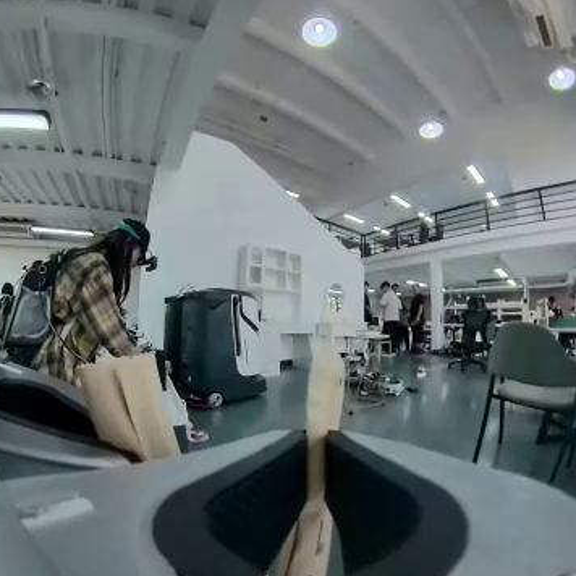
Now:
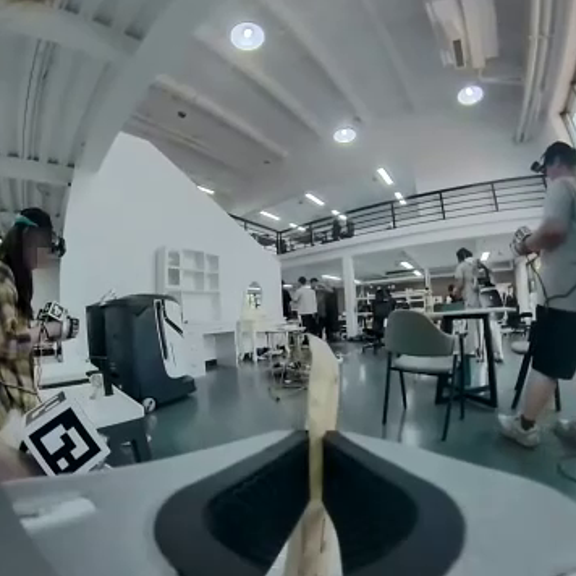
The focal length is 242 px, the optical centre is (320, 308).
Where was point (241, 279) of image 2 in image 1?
[323, 280]
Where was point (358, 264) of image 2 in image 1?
[447, 270]
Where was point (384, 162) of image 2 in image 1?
[474, 159]
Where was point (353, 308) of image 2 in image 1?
[440, 317]
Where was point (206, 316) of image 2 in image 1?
[286, 315]
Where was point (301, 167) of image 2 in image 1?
[386, 167]
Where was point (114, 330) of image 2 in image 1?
[189, 323]
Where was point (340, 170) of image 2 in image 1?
[427, 169]
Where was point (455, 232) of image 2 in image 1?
[556, 235]
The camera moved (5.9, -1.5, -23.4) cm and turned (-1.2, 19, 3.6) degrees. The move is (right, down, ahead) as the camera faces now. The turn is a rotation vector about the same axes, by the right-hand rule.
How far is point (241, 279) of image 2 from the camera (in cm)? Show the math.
Match in image 1: (323, 280)
Lens distortion: small
Without the rotation = (323, 280) rotated by (1.2, -19, -3.6) degrees = (238, 276)
Parallax in x = 238 - 241 = -3 px, too small to triangulate
Estimated depth ≈ 451.8 cm
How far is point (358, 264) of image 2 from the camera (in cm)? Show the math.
Match in image 1: (447, 270)
Lens distortion: too large to triangulate
Estimated depth ≈ 731.3 cm
